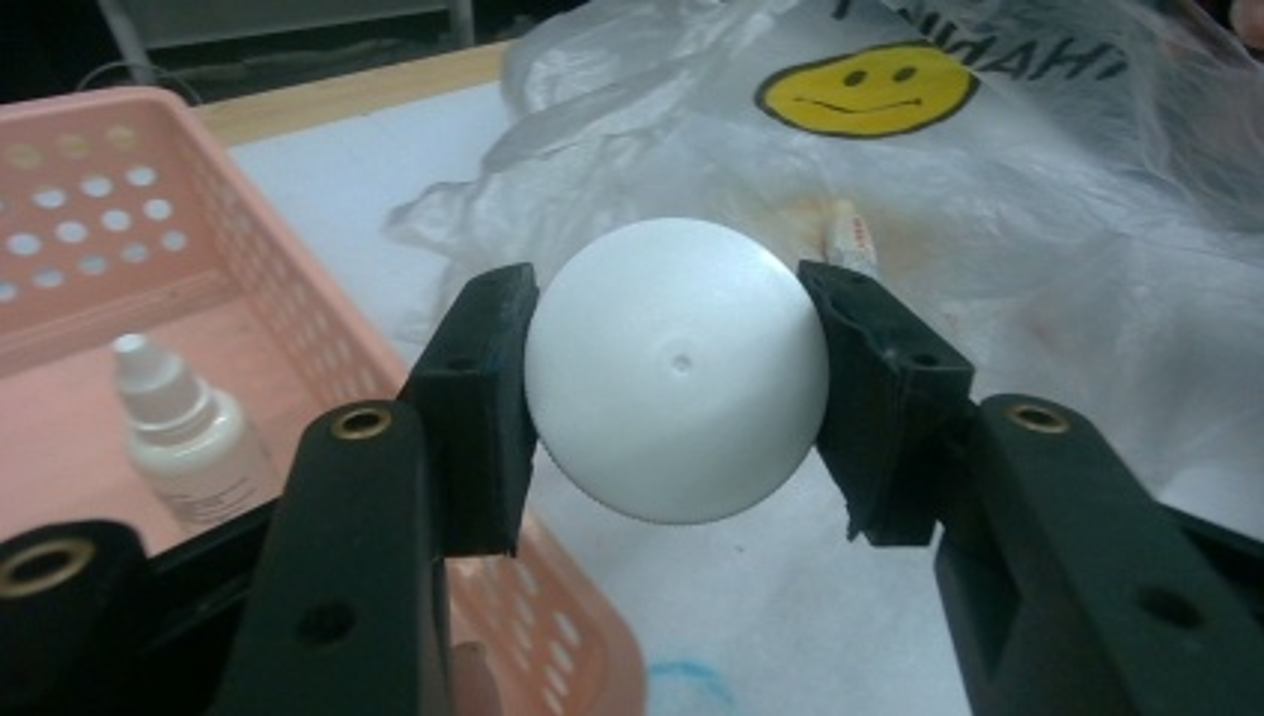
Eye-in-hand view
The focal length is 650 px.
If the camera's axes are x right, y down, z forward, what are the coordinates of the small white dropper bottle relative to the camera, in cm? (-12.1, 2.5, 17.7)
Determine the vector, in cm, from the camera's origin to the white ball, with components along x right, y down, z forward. (0.5, 0.1, 7.6)
